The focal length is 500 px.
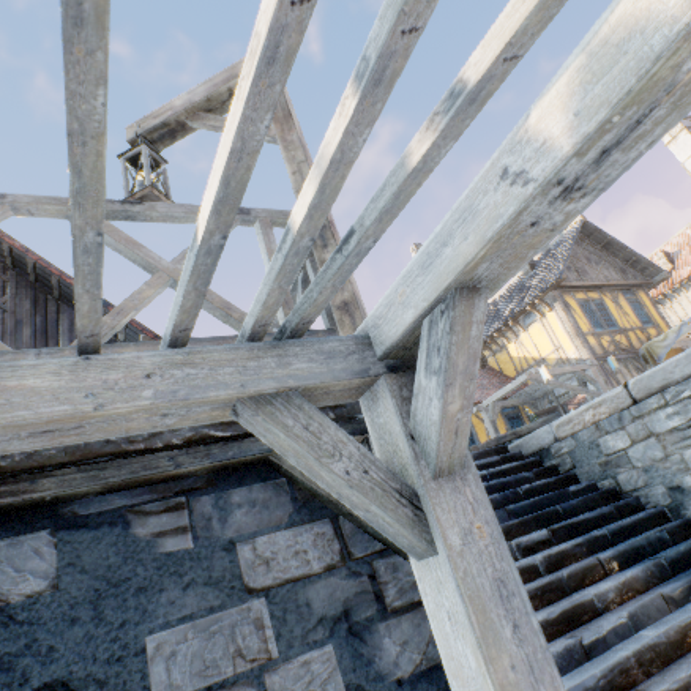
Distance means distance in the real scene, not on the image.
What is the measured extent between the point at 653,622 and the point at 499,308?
63.2 feet

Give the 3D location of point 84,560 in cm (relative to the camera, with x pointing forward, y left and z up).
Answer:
(212, 105, -86)

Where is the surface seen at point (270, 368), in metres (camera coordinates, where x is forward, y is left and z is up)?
(1.85, 0.27, -0.08)

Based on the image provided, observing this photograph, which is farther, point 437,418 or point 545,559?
point 545,559

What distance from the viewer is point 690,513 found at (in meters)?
5.92

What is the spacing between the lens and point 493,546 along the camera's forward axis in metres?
1.84

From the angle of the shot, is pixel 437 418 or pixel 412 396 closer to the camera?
pixel 437 418

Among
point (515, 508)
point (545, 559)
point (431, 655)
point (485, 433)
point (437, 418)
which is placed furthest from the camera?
point (485, 433)

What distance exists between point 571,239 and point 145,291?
65.6 ft

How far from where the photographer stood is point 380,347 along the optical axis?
2.03 metres

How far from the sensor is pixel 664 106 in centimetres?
112

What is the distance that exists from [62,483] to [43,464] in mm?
123

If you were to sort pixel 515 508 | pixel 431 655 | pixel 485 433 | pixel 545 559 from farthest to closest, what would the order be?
pixel 485 433 > pixel 515 508 > pixel 545 559 > pixel 431 655

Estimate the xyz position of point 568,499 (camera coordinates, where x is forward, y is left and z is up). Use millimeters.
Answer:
(6669, -2912, -1977)

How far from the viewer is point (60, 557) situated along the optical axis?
2100 millimetres

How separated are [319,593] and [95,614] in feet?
2.94

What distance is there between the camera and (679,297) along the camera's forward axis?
1031 inches

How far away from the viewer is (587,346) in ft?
58.9

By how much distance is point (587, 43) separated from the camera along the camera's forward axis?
1.11 meters

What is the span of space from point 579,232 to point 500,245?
22298mm

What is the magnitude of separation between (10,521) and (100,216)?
1.62m

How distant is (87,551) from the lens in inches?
84.4

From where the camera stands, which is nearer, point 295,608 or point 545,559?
point 295,608
